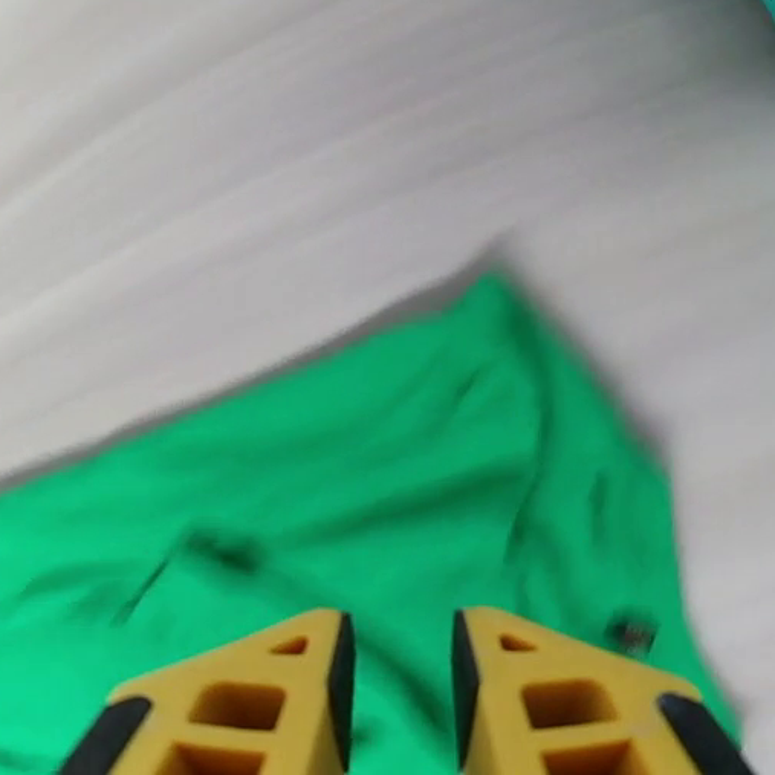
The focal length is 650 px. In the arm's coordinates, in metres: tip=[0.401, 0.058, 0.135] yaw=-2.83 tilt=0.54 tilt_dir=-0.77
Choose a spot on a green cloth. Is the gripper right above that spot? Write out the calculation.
Green cloth: pixel (441, 466)
Going straight down, the gripper lands at: (522, 460)
Gap right in the picture ≈ -0.027 m
Gap up in the picture ≈ -0.004 m
Picture right, in the arm's axes = (cos(yaw), sin(yaw)) = (cos(-2.83), sin(-2.83)) = (-0.952, -0.307)
Picture up, in the arm's axes = (-sin(yaw), cos(yaw)) = (0.307, -0.952)
Move = gap right × picture right + gap up × picture up = -0.027 × (-0.952, -0.307) + (-0.004) × (0.307, -0.952) = (0.024, 0.012) m
Target = tip + move = (0.401, 0.058) + (0.024, 0.012) = (0.425, 0.070) m
Distance to move = √(0.024² + 0.012²) = 0.027 m
Lined up (within 0.02 m)? 0.027 ≥ 0.02, so no
